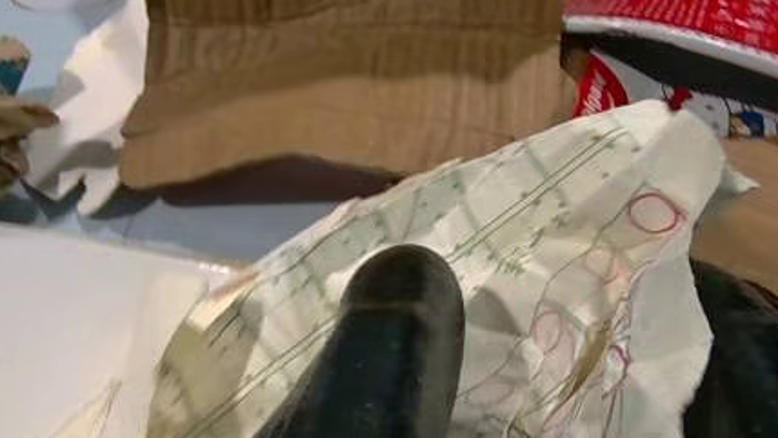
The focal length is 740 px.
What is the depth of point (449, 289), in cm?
9.4
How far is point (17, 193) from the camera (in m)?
0.183
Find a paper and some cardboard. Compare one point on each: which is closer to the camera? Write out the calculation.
Paper: at (560, 229), depth ≈ 12.2 cm
Cardboard: at (359, 15), depth ≈ 19.4 cm
Depths: 12.2 < 19.4
Closer: paper
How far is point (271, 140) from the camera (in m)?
0.172
